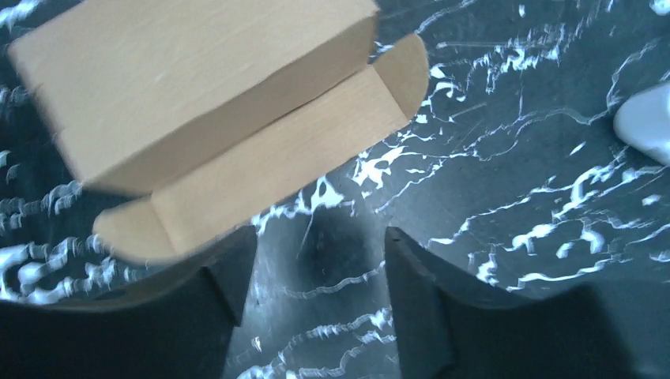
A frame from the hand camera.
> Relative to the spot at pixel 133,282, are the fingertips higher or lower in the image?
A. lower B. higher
B. higher
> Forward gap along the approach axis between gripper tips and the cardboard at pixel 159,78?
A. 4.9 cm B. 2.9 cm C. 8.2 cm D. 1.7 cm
C. 8.2 cm
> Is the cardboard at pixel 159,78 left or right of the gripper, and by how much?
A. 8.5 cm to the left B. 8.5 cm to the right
A. 8.5 cm to the left
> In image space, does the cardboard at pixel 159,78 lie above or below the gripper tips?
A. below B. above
B. above
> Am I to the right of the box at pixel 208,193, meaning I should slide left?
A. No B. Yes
B. Yes
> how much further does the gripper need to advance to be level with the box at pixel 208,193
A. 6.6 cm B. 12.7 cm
A. 6.6 cm
